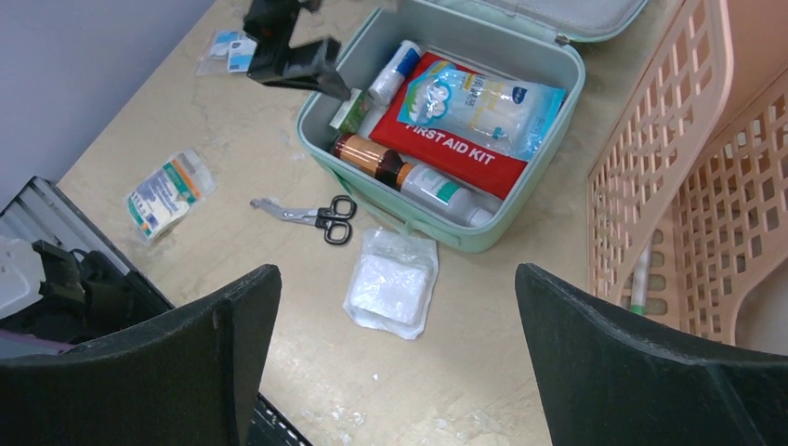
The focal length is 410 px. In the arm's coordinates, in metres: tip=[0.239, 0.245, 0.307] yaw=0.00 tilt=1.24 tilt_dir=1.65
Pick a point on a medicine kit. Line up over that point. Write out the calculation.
Medicine kit: at (507, 37)
Where the gripper would land: (464, 336)
Gap right in the picture: about 0.068 m
Gap up in the picture: about 0.304 m
Picture right, in the arm's axes = (cos(yaw), sin(yaw)) = (cos(0.00), sin(0.00)) = (1.000, 0.000)
Picture up, in the arm's axes = (-sin(yaw), cos(yaw)) = (0.000, 1.000)
Move = gap right * picture right + gap up * picture up = 0.068 * (1.000, 0.000) + 0.304 * (0.000, 1.000) = (0.068, 0.304) m
Goal = tip + move = (0.239, 0.245) + (0.068, 0.304) = (0.307, 0.549) m
Length of the move = sqrt(0.068^2 + 0.304^2) = 0.312 m
Already lined up (within 0.02 m)? 0.312 >= 0.02, so no
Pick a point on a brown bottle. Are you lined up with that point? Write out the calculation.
Brown bottle: at (381, 163)
Where the gripper would land: (464, 336)
Gap right in the picture: about -0.078 m
Gap up in the picture: about 0.182 m
Picture right, in the arm's axes = (cos(yaw), sin(yaw)) = (cos(0.00), sin(0.00)) = (1.000, 0.000)
Picture up, in the arm's axes = (-sin(yaw), cos(yaw)) = (0.000, 1.000)
Move = gap right * picture right + gap up * picture up = -0.078 * (1.000, 0.000) + 0.182 * (0.000, 1.000) = (-0.078, 0.182) m
Goal = tip + move = (0.239, 0.245) + (-0.078, 0.182) = (0.161, 0.427) m
Length of the move = sqrt((-0.078)^2 + 0.182^2) = 0.198 m
Lined up (within 0.02 m)? 0.198 >= 0.02, so no
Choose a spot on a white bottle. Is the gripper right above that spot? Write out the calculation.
White bottle: at (427, 188)
Where the gripper would land: (464, 336)
Gap right in the picture: about -0.027 m
Gap up in the picture: about 0.147 m
Picture right, in the arm's axes = (cos(yaw), sin(yaw)) = (cos(0.00), sin(0.00)) = (1.000, 0.000)
Picture up, in the arm's axes = (-sin(yaw), cos(yaw)) = (0.000, 1.000)
Move = gap right * picture right + gap up * picture up = -0.027 * (1.000, 0.000) + 0.147 * (0.000, 1.000) = (-0.027, 0.147) m
Goal = tip + move = (0.239, 0.245) + (-0.027, 0.147) = (0.212, 0.392) m
Length of the move = sqrt((-0.027)^2 + 0.147^2) = 0.149 m
Lined up (within 0.02 m)? 0.149 >= 0.02, so no
